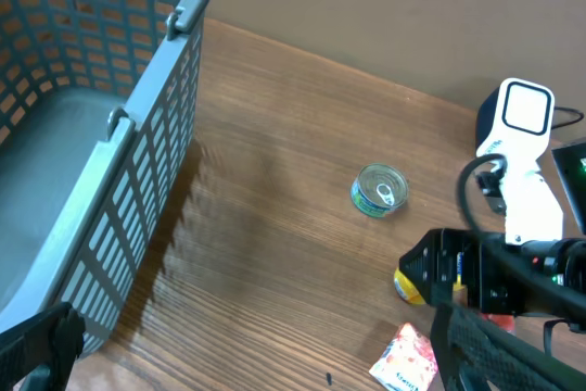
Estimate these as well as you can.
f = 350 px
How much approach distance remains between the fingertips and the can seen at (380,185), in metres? 0.390
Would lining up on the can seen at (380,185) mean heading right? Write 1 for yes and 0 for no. 1
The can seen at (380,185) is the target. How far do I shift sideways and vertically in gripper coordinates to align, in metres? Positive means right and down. [0.177, 0.136]
